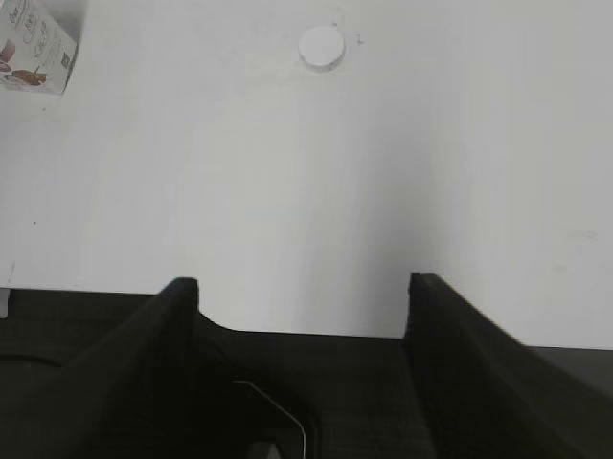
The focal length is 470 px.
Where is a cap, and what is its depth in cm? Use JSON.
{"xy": [320, 48], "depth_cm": 41.3}
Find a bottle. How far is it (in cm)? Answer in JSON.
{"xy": [34, 48], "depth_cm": 36.9}
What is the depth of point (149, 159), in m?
0.394
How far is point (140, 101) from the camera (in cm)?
41.0
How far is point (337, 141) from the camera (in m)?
0.389
